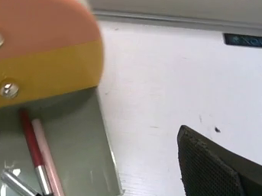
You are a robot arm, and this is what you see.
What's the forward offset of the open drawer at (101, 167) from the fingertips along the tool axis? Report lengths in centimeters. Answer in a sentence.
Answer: I'd say 8.4 centimetres.
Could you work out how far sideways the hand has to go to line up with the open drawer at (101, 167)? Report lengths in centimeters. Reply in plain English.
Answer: 0.8 centimetres to the right to line up with the open drawer at (101, 167).
